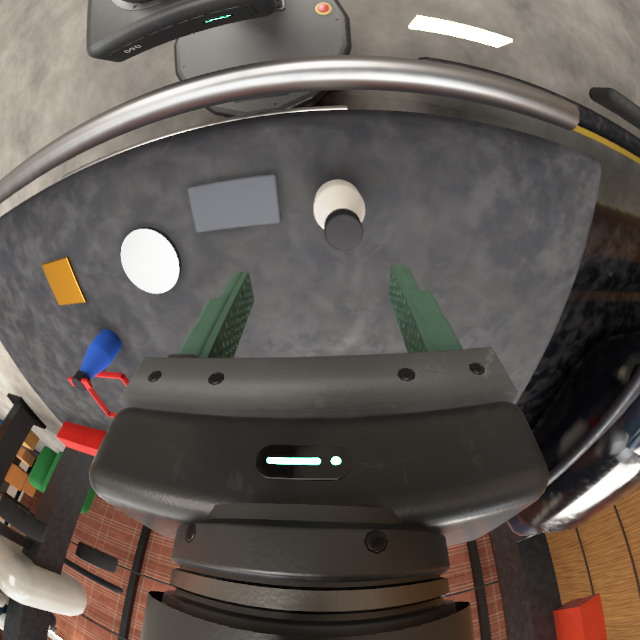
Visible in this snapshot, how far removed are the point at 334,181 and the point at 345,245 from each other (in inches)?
4.23

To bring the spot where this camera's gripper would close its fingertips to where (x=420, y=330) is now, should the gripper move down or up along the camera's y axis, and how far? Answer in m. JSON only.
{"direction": "down", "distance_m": 0.025}

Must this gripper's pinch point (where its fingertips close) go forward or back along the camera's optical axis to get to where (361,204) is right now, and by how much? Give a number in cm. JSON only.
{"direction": "forward", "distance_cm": 9.2}

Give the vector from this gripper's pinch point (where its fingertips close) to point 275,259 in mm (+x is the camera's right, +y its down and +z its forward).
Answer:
(-56, -55, 191)

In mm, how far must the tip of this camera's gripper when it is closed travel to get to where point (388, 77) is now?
194

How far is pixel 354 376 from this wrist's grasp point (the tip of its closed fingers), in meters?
0.098

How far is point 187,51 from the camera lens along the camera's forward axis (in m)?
0.539

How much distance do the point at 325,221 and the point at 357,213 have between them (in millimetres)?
36

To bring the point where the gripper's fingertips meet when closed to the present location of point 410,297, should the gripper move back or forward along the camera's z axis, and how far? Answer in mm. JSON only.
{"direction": "back", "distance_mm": 36}

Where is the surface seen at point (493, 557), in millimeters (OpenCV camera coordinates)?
(3096, 4237, 3213)

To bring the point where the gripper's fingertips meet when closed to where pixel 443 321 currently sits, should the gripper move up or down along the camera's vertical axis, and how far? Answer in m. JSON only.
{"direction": "down", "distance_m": 0.022}

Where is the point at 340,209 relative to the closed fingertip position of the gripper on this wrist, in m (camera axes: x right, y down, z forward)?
(0.016, -0.067, 0.055)

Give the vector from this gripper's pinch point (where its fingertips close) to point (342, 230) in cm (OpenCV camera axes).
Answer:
(1.7, -4.7, 4.8)

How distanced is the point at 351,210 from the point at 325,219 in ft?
0.089

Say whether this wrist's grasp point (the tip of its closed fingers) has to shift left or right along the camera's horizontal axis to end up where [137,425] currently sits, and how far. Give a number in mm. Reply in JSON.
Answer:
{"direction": "left", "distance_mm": 46}

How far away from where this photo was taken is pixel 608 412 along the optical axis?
1.294ft

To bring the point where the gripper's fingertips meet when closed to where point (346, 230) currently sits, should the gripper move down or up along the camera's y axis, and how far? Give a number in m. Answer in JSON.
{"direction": "up", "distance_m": 0.047}

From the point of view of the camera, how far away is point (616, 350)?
18.14 inches

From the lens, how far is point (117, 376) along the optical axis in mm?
484

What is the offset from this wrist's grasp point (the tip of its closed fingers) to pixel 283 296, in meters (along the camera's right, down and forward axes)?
(-0.049, -0.011, 0.222)
